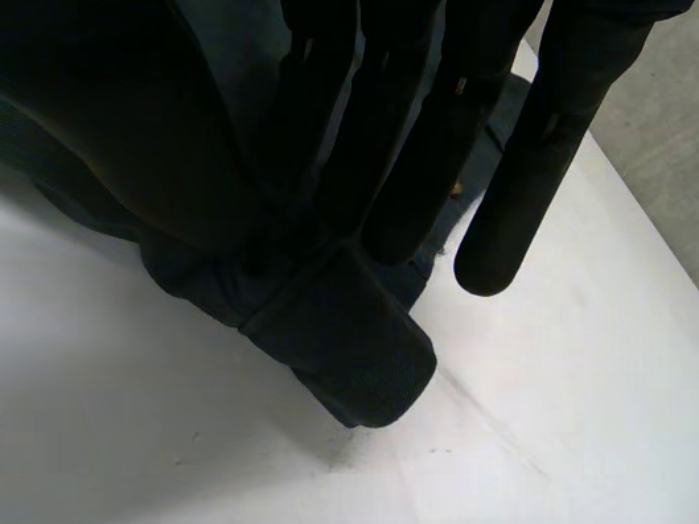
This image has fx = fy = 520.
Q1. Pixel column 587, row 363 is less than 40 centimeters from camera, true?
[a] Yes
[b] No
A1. [a]

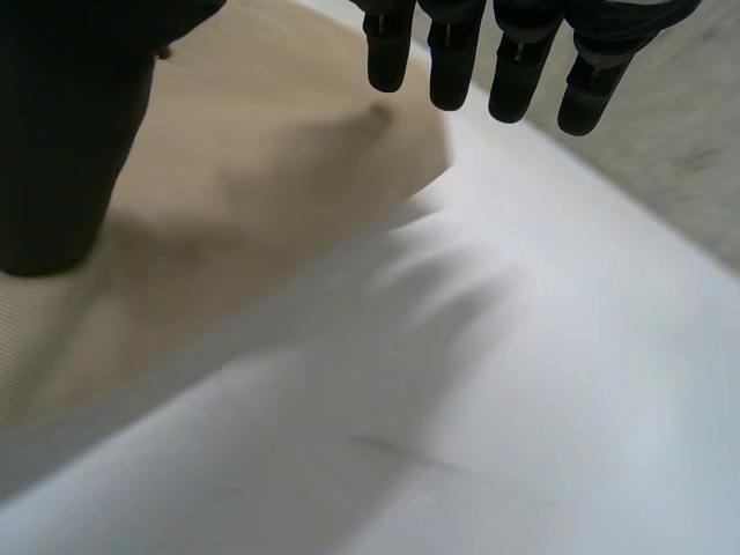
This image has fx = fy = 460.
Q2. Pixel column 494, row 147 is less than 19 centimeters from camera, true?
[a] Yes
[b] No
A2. [b]

